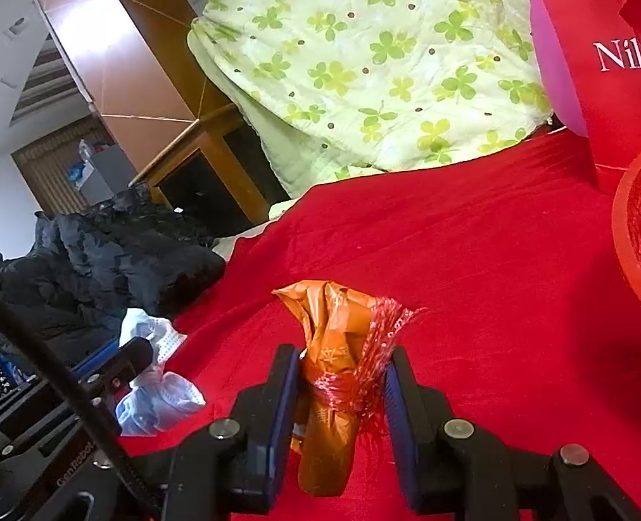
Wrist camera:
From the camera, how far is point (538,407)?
It's about 26.2 centimeters away.
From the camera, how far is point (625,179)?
It's about 19.2 centimeters away.
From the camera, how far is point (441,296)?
It's about 46.6 centimeters away.
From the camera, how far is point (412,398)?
It's about 9.4 centimeters away.
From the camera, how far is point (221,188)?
It's about 122.2 centimeters away.
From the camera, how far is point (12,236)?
It's about 318.8 centimeters away.
